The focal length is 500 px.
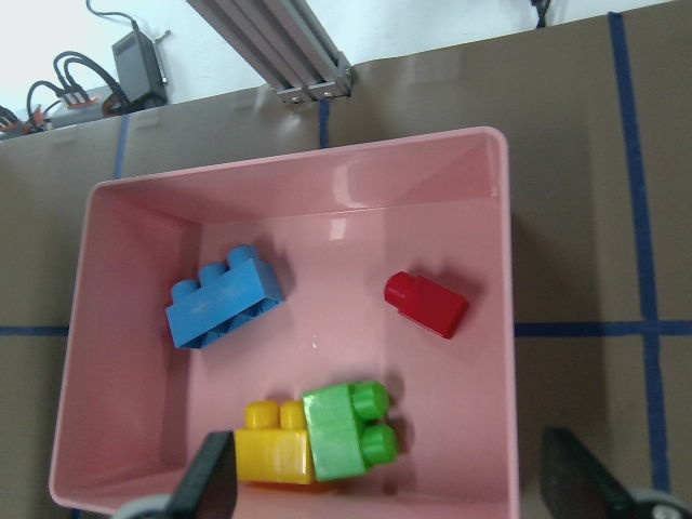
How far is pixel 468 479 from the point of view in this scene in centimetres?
35.3

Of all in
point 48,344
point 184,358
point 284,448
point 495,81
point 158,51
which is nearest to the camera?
point 284,448

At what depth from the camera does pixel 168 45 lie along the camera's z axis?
655 mm

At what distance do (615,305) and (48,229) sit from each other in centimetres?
57.0

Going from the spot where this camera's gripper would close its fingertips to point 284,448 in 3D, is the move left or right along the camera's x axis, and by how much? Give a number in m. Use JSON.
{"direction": "left", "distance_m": 0.059}

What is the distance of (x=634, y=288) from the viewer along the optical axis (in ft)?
1.107

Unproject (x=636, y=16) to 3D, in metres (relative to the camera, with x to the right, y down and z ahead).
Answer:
(0.213, -0.180, 0.369)

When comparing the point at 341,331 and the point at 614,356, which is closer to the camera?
the point at 614,356

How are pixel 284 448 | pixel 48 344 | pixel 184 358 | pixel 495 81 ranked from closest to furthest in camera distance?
1. pixel 284 448
2. pixel 495 81
3. pixel 184 358
4. pixel 48 344

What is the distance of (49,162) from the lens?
23.08 inches

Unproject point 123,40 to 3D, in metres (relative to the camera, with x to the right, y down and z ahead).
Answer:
(-0.291, -0.284, 0.650)

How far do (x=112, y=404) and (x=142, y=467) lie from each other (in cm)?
6.3

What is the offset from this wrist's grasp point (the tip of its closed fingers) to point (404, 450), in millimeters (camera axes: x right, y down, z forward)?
(30, 84, 213)

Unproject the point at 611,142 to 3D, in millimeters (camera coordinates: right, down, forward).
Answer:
(189, -84, 360)

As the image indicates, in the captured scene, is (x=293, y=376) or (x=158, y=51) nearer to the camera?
(x=293, y=376)

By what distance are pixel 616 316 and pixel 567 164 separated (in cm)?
11.4

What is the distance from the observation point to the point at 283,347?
0.425 m

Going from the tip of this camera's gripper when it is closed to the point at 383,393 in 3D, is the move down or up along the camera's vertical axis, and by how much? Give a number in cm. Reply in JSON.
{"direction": "down", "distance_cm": 4.1}

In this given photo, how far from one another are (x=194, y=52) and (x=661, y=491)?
65.0cm

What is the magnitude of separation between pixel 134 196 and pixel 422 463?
0.310 metres

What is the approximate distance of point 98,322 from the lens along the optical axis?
403mm

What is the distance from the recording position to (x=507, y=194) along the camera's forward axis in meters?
0.280

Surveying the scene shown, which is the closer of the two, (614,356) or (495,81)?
(614,356)

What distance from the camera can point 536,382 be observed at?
0.349 meters

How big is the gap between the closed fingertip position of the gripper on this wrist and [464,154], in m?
0.210

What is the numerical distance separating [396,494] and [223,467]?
0.899 ft

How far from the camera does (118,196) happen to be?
41.5 centimetres
